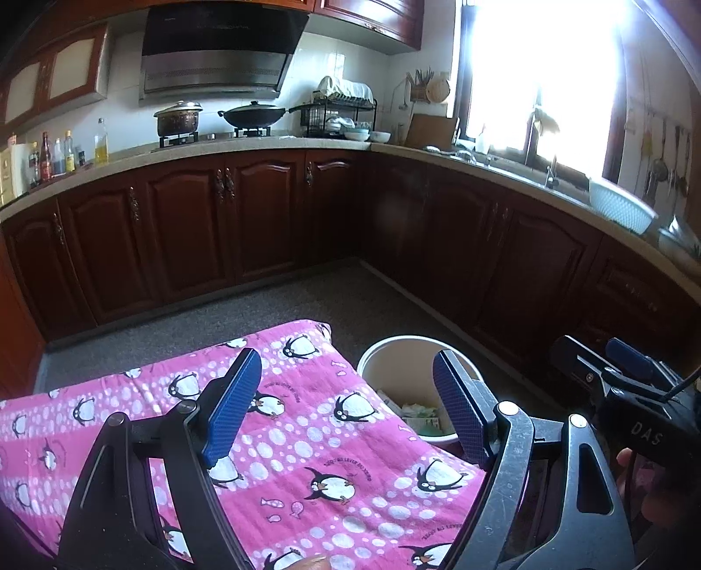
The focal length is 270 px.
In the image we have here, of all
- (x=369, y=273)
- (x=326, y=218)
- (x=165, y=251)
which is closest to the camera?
(x=165, y=251)

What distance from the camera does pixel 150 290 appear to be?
1.03m

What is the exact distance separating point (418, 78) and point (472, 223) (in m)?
1.30

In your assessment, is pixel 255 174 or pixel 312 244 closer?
pixel 255 174

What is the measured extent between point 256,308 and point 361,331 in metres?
0.54

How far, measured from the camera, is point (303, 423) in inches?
12.08

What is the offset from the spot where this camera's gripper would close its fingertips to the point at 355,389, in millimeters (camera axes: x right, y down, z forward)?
(12, 107, 230)

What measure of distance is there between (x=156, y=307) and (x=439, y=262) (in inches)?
55.42

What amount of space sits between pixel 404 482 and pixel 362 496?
0.05m

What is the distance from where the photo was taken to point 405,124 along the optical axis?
173.6 centimetres

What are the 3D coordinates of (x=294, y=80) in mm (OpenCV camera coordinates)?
(-352, -1368, 1385)

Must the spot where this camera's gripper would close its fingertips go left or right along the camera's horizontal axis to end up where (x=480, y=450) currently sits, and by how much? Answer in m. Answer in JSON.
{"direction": "right", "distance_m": 0.041}

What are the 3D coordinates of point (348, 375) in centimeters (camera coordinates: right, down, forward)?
(0.1, 12.8, 38.1)

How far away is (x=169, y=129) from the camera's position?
897 mm

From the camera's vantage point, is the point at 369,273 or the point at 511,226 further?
the point at 369,273

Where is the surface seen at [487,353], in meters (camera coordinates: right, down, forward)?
(0.653, 0.308, 1.116)

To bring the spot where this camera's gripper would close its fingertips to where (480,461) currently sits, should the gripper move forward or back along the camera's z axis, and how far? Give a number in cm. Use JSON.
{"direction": "back", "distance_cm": 6.7}

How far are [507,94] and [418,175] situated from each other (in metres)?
0.94

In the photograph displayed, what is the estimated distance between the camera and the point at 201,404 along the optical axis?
7.6cm

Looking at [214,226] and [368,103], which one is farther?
[368,103]

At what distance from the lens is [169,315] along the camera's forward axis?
1.18 meters

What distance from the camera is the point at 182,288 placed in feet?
3.78

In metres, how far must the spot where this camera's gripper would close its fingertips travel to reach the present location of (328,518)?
0.22

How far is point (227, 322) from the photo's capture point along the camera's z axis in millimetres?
1208

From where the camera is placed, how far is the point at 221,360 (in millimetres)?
375

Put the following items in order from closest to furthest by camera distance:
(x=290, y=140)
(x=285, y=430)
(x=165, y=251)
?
(x=285, y=430) < (x=165, y=251) < (x=290, y=140)

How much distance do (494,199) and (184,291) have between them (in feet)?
4.75
